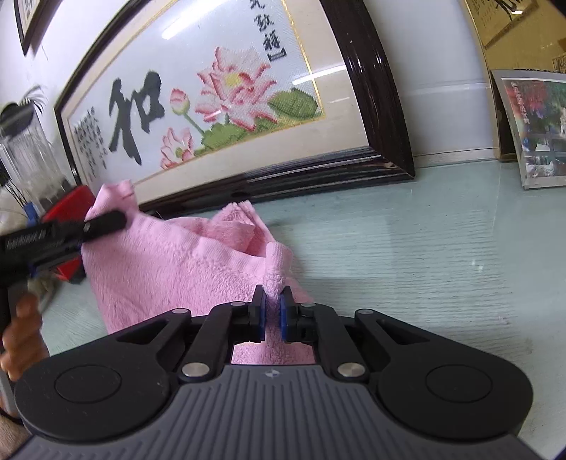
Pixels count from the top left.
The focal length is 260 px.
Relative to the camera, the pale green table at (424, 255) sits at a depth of 19.7 cm.
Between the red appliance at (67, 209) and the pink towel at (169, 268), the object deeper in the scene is the red appliance.
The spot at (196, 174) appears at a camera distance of 42.9 cm.
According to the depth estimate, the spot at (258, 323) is 9.3 cm from the camera.
